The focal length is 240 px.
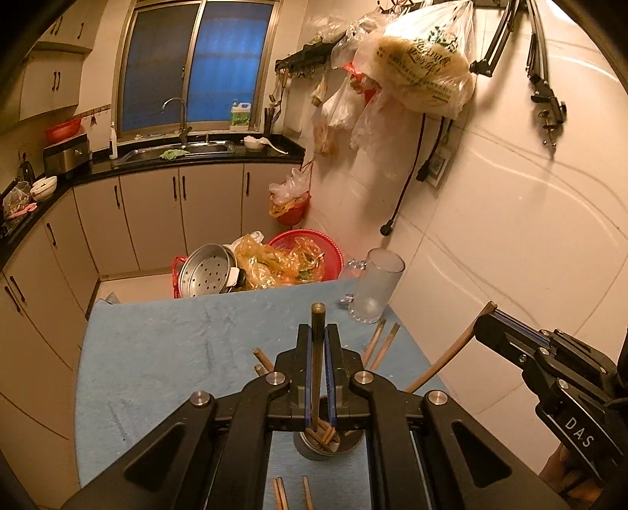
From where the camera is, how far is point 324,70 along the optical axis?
87.7cm

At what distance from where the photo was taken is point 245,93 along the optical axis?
1.395 m

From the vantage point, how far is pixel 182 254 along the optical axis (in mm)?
1387

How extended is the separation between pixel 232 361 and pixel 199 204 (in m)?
1.124

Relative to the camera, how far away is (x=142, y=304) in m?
0.414

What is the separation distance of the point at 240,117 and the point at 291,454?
1.873 metres

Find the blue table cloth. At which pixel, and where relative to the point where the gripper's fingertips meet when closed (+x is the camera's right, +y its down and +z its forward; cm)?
[165, 353], offset (-26.4, 11.5, 22.1)

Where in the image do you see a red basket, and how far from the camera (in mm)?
[310,255], 956 mm

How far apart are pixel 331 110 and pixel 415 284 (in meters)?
0.653

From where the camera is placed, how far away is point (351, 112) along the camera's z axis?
694 mm

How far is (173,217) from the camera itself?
47.57 inches

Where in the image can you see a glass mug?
[375,288]

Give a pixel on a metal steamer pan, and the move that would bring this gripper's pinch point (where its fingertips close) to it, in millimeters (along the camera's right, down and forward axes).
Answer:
(206, 275), offset (-385, -14, 675)

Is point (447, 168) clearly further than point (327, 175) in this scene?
No

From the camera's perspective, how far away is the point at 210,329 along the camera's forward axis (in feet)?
1.371

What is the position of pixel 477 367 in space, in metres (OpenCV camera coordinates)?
(0.381, 0.228, 0.433)

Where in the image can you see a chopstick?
[316,365]

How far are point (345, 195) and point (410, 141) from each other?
0.416m

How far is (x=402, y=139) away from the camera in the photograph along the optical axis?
52.6 centimetres

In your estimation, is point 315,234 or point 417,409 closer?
point 417,409

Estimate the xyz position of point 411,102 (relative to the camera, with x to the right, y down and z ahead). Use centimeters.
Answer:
(20.9, -35.8, 39.3)

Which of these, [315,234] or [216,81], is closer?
[315,234]
